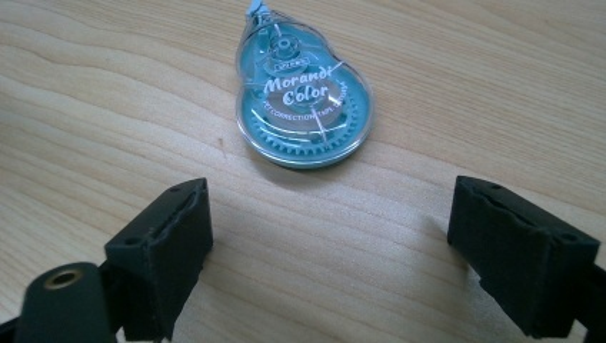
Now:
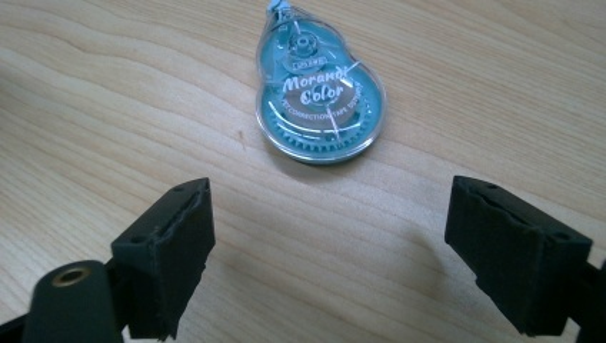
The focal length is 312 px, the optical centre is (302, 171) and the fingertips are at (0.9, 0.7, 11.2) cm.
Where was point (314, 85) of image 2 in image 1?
[297, 86]
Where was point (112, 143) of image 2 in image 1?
[79, 156]
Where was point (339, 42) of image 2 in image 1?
[321, 43]
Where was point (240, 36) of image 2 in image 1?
[219, 43]
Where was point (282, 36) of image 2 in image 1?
[262, 39]
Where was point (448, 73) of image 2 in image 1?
[435, 73]
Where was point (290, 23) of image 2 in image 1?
[271, 26]
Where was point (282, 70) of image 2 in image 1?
[263, 73]
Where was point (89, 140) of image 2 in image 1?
[54, 154]
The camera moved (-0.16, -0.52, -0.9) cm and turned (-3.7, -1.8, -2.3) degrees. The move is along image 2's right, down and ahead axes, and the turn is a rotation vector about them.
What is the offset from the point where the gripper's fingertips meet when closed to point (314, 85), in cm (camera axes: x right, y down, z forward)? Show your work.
In image 1: (297, 86)
Lens distortion: small
Corrected for the turn = (297, 86) rotated by (3.7, 1.8, 2.3) degrees = (311, 64)
Shift in y = 64 - 85 = -21 px
Pixels from centre = 64 - 171 = -107 px
Depth = (focal length * move down - pixels from centre * move ahead) / shift = (312 * (-0.52) - (-107) * (-0.9)) / (-21) = (-162.24 - 96.3) / (-21) = -258.54 / (-21) = 12.3 cm
Right of the camera = (x - centre x) * depth / focal length = (314 - 302) * 12.3 / 312 = 0.5 cm
Down from the camera = (y - centre y) * depth / focal length = (85 - 171) * 12.3 / 312 = -3.4 cm
Offset = (right, down, depth) - fingertips = (0.5, -3.4, 12.3) - (0.9, 0.7, 11.2) = (-0.4, -4.1, 1.1) cm
Would closing now pinch that exact spot? no
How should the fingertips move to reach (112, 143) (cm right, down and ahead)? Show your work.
In image 1: (79, 156)
Lens distortion: small
Corrected for the turn = (79, 156) rotated by (3.7, 1.8, 2.3) degrees = (93, 128)
Shift in x = 93 - 112 = -19 px
Pixels from centre = 93 - 302 = -209 px
Depth = (focal length * move right - pixels from centre * move ahead) / shift = (312 * (-0.16) - (-209) * (-0.9)) / (-19) = (-49.92 - 188.1) / (-19) = -238.02 / (-19) = 12.5 cm
Right of the camera = (x - centre x) * depth / focal length = (112 - 302) * 12.5 / 312 = -7.6 cm
Down from the camera = (y - centre y) * depth / focal length = (143 - 171) * 12.5 / 312 = -1.1 cm
Offset = (right, down, depth) - fingertips = (-7.6, -1.1, 12.5) - (0.9, 0.7, 11.2) = (-8.5, -1.8, 1.3) cm
Would closing now pinch that exact spot? no
